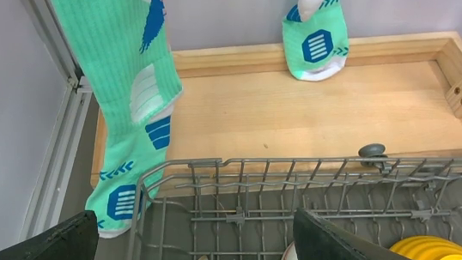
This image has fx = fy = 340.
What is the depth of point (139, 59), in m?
0.265
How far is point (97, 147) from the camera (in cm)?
51.2
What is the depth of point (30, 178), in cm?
51.3
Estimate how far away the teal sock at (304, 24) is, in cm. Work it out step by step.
Real size ≈ 9.3 cm
Edge pixels: (283, 26), (344, 21)
Apparent size = √((344 - 283)² + (26 - 21)²) = 61 px
Distance from the camera = focal length × real size / apparent size = 340 × 9.3 / 61 = 51.8 cm
